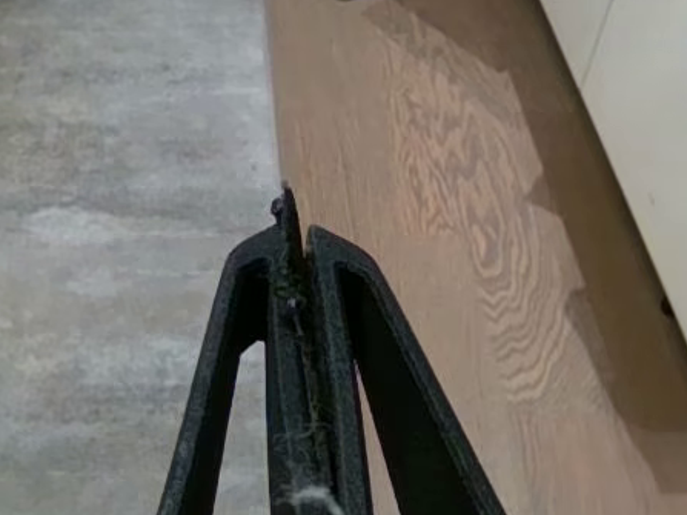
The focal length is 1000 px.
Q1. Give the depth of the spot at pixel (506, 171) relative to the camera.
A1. 63.6 inches

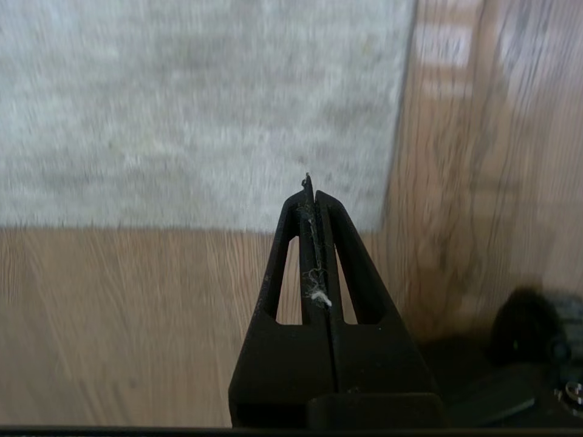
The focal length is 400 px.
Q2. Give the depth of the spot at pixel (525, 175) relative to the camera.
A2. 19.0 inches

